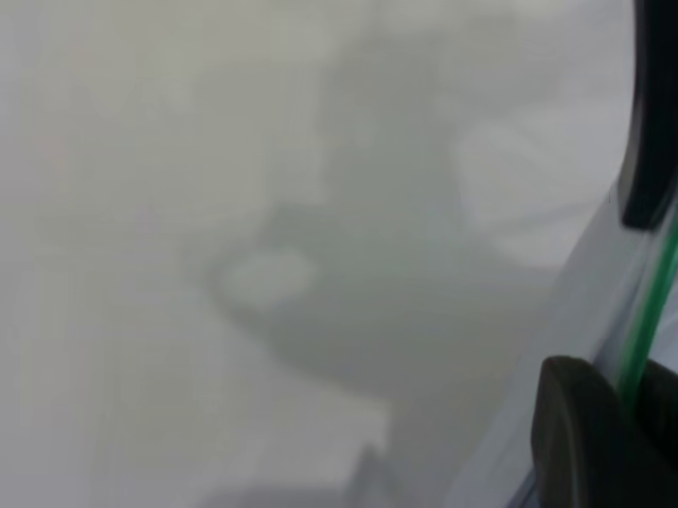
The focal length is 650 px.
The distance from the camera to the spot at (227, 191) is 313 mm.
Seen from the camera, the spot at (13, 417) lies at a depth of 270 mm.
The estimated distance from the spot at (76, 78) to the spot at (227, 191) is 97 mm.
